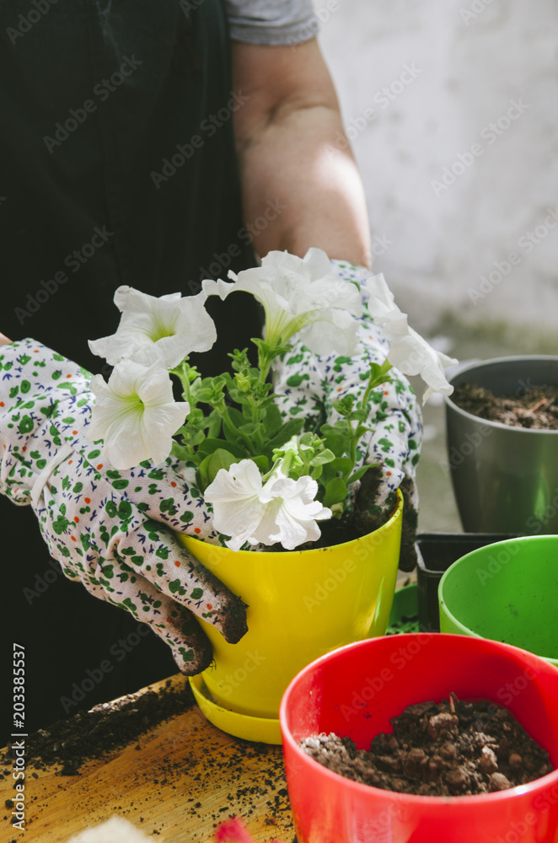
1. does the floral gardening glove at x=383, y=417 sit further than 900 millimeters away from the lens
no
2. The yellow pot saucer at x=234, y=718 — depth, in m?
I'd say 0.593 meters.
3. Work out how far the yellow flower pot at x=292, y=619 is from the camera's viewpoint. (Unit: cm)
56.4 centimeters.
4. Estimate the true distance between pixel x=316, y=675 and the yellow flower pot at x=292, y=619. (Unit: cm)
About 5.6 centimeters apart.
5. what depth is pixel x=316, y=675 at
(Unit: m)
Somewhere near 0.512 meters.
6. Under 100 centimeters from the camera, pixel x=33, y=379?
yes
